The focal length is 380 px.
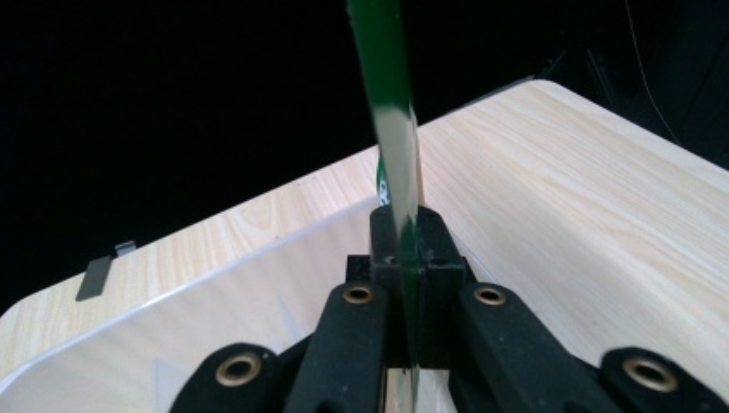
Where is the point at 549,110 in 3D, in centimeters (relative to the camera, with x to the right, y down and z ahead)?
(19.5, -10.0, 39.1)

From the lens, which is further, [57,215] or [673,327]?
[57,215]

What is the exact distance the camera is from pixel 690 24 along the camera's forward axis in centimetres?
92.4

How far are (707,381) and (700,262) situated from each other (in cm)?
8.4

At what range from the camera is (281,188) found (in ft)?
1.27

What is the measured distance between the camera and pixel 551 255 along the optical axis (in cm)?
27.6

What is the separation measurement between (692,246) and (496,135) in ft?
0.60

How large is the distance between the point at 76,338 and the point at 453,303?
0.674 feet

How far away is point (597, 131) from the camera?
357mm

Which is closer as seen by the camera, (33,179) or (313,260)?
(313,260)

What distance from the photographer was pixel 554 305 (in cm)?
25.0

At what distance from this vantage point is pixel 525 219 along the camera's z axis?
0.30 meters

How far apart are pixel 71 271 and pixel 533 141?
92.7 centimetres

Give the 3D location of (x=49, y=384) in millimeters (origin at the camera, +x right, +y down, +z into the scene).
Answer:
(-159, 90, 187)

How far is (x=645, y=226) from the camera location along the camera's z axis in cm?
27.8

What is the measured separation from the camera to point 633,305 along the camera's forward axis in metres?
0.24

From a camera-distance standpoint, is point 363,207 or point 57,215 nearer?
point 363,207
